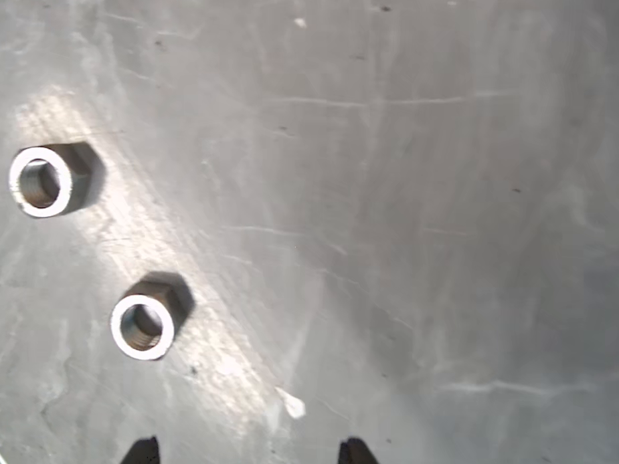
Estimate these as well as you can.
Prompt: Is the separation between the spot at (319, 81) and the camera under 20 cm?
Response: Yep

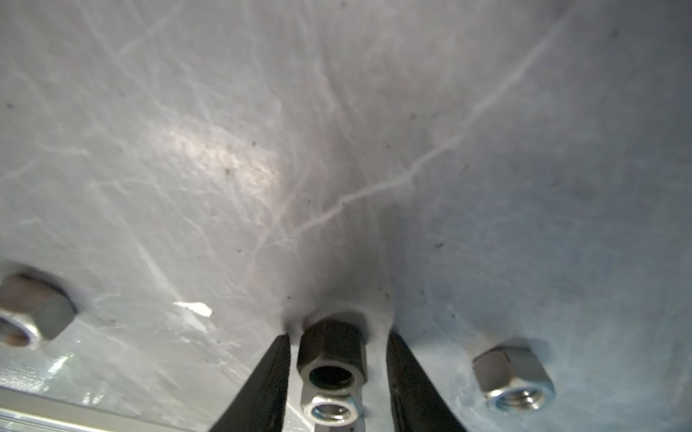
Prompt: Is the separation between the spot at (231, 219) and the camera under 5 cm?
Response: Nope

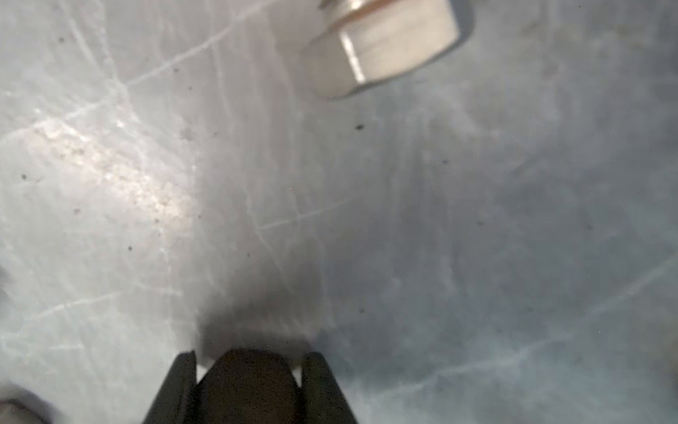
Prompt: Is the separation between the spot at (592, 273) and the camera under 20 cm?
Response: Yep

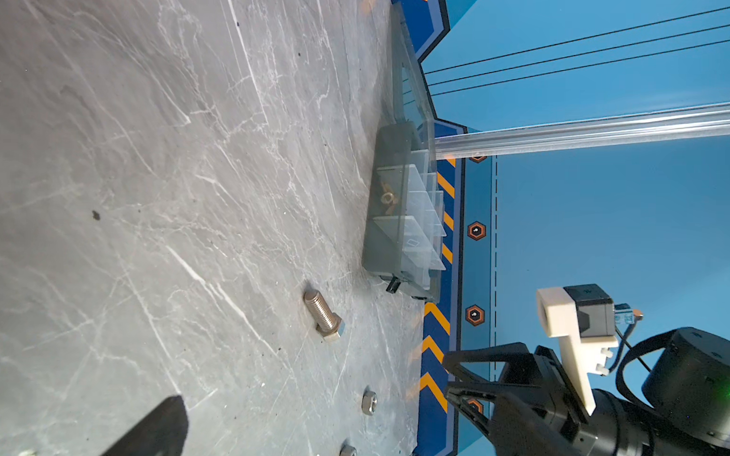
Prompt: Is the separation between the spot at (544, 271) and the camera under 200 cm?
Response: Yep

